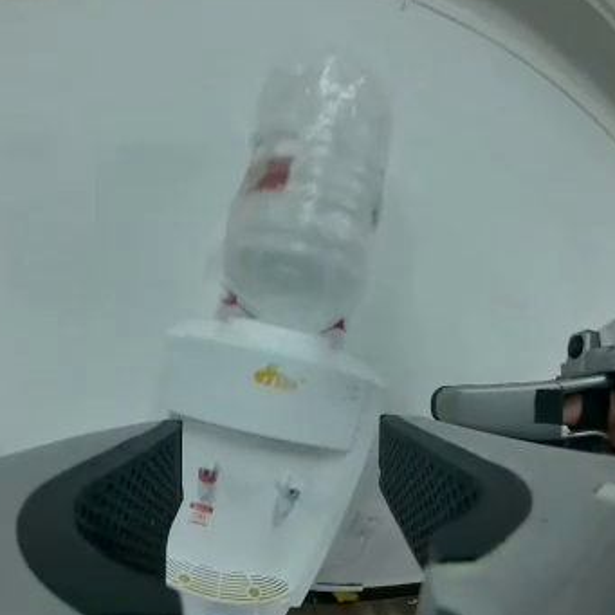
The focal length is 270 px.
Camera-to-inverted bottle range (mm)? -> Looks like 373mm.
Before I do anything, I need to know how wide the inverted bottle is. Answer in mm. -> It's about 227mm across.
